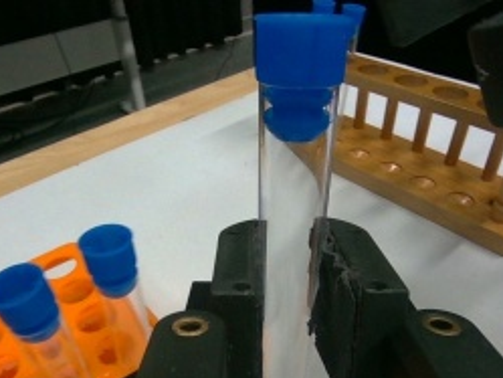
Prompt: Taking error as where the robot ended minus where it should be, in image x increasing rightward: if it should be at the blue-capped test tube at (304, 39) but ended at the blue cap at (108, 247), is the error negative or positive?
(A) negative
(B) positive
Response: (A) negative

Prompt: Would pushing the blue cap at (108, 247) toward the blue-capped test tube send it rightward in this image?
(A) no
(B) yes
Response: (B) yes

Prompt: By the rule that equal-sized things look smaller with distance, which of two equal-sized objects at these positions would seem largest, the blue-capped test tube or the blue cap at (108, 247)?
(A) the blue cap
(B) the blue-capped test tube
Response: (B) the blue-capped test tube

Prompt: If this image were a map with north pointing down, which of the blue cap at (108, 247) or the blue-capped test tube would lie further north?
(A) the blue-capped test tube
(B) the blue cap
Response: (B) the blue cap

